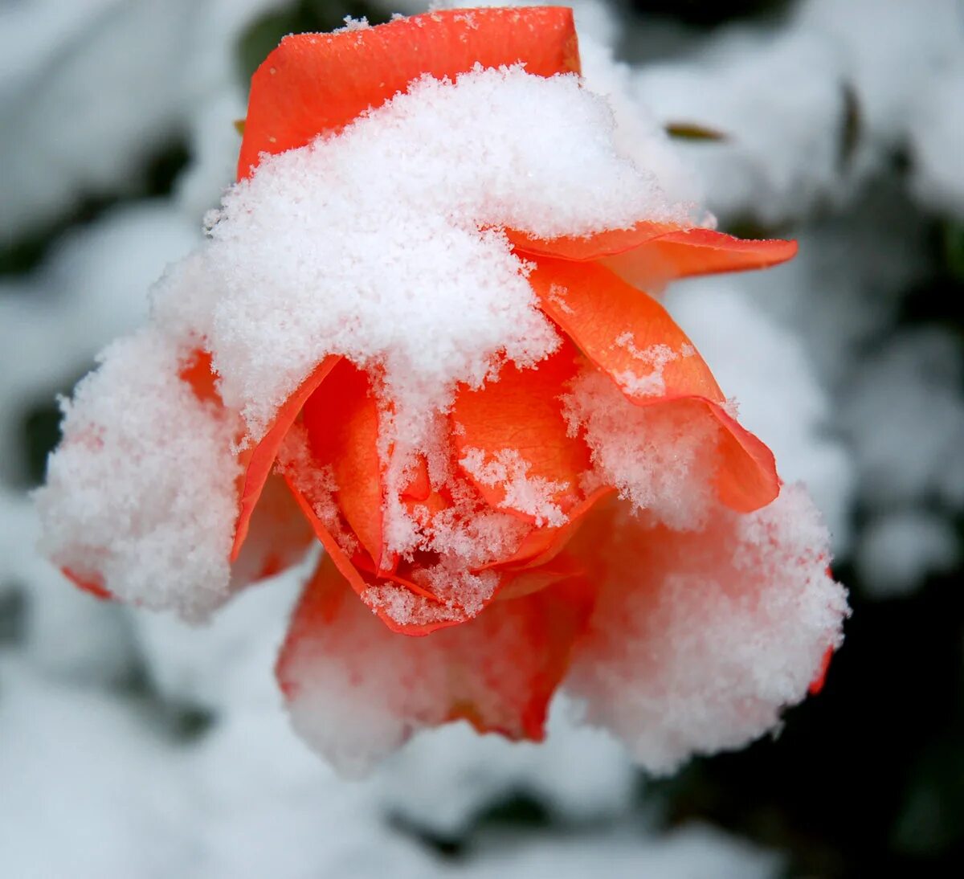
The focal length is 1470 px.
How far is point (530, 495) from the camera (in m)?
0.131
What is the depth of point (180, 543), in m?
0.150
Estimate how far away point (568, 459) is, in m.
0.137
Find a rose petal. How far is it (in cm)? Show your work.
Pixel: (389, 67)
Opposite edges: (250, 108), (570, 15)
Apparent size = sqrt((570 - 250)^2 + (108 - 15)^2) = 333 px
Real size: about 3.1 cm
Distance from the camera = focal length * real size / apparent size = 1470 * 3.1 / 333 = 13.7 cm
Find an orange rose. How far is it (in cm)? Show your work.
Pixel: (515, 464)
Opposite edges: (376, 30), (654, 766)
Apparent size = sqrt((654 - 376)^2 + (766 - 30)^2) = 787 px
Real size: about 7.3 cm
Distance from the camera = focal length * real size / apparent size = 1470 * 7.3 / 787 = 13.6 cm
